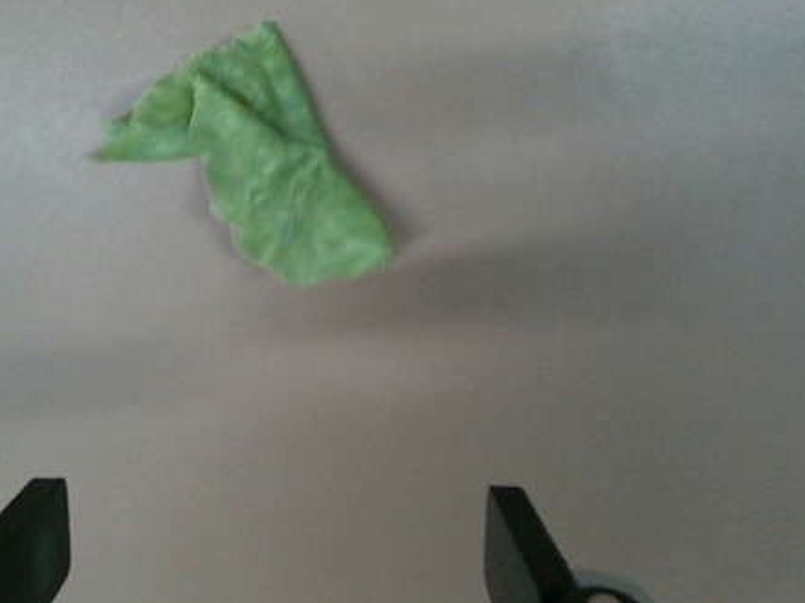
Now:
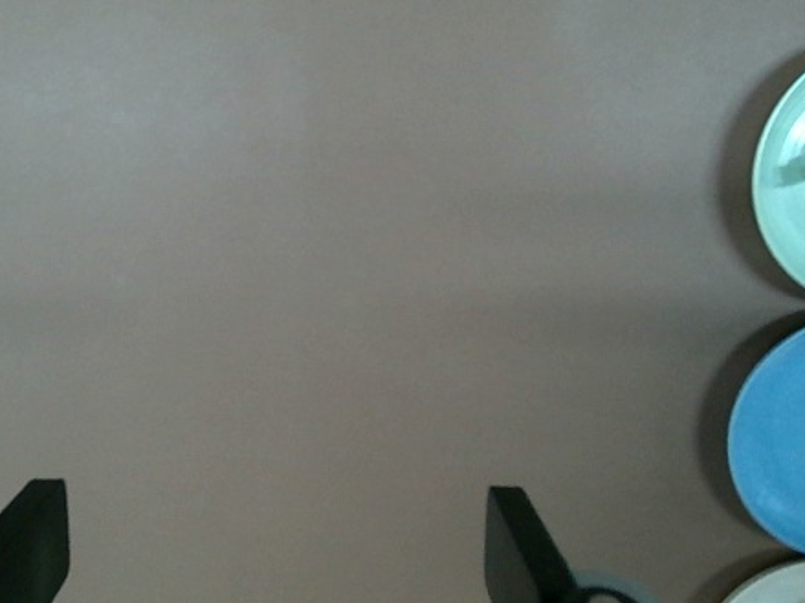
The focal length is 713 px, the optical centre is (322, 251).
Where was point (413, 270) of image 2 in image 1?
[589, 463]
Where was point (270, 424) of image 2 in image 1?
out of view
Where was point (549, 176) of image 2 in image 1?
[799, 287]
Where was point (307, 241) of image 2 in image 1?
[410, 443]
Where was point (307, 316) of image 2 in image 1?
[423, 556]
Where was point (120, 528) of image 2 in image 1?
out of view
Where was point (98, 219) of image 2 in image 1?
[57, 455]
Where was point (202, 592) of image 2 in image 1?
out of view
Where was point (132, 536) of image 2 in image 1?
out of view
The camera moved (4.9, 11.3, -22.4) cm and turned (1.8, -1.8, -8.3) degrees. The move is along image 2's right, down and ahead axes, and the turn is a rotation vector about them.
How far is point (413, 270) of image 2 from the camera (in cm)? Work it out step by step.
Same point in image 1: (589, 463)
Lens distortion: small
Without the rotation = (589, 463) rotated by (-1.8, 1.8, 8.3) degrees = (582, 529)
Shift in y = 529 - 270 = 259 px
Pixels from centre = 529 - 251 = 278 px
Depth = (focal length · move down - pixels from centre · move ahead) / shift = (713 · 11.3 - 278 · (-22.4)) / 259 = (8056.9 - (-6227.2)) / 259 = 14284.1 / 259 = 55.2 cm
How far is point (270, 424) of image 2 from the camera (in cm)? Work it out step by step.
Same point in image 1: out of view, so can't triangulate
Depth ≈ 57.3 cm
